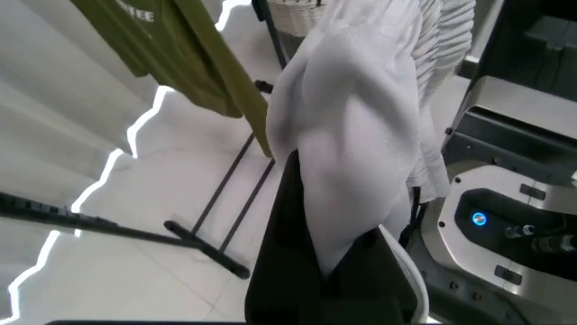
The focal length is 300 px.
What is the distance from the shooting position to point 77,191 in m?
1.306

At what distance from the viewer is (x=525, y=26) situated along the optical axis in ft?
1.312

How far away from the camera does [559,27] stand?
15.40 inches

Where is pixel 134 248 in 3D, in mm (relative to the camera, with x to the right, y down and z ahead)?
(-630, 351, 1208)

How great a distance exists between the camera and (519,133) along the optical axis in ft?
1.200

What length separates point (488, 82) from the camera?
381 mm

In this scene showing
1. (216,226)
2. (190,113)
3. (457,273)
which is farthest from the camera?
(190,113)

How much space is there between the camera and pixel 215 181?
1250mm

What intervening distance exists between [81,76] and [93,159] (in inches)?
15.18

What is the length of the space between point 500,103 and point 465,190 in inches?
4.89

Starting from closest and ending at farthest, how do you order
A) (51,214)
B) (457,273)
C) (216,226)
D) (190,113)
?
(457,273)
(51,214)
(216,226)
(190,113)

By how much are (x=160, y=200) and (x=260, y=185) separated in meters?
0.452

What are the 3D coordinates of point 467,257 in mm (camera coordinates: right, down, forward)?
(208, 107, 333)

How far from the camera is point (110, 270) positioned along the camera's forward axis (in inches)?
46.90

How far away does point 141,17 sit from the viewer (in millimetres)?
531

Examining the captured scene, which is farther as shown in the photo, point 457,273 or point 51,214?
point 51,214

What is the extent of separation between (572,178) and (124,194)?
145.3 cm

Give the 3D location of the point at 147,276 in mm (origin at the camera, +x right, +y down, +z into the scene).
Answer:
(-551, 446, 1152)

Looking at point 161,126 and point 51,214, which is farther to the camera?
point 161,126

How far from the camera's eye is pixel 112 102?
1262 mm

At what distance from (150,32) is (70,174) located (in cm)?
101.1

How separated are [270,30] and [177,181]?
755 millimetres

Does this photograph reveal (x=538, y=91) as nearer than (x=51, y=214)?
Yes
